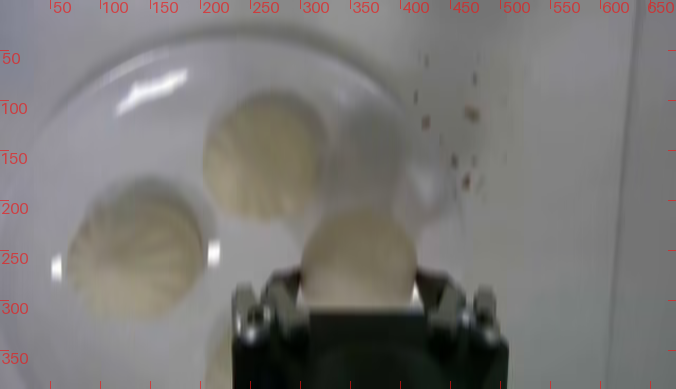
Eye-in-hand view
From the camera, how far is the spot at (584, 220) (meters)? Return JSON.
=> {"answer_m": 0.317}
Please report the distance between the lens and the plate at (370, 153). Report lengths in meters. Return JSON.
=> {"answer_m": 0.271}
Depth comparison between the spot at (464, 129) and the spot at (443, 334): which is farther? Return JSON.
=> {"answer": "spot at (464, 129)"}
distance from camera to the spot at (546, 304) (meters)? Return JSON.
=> {"answer_m": 0.317}
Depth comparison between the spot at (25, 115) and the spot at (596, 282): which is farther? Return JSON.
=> {"answer": "spot at (596, 282)"}
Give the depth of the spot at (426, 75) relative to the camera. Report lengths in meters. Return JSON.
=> {"answer_m": 0.287}
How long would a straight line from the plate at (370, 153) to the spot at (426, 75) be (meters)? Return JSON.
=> {"answer_m": 0.084}
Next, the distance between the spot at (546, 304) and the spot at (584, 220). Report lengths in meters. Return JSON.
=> {"answer_m": 0.085}
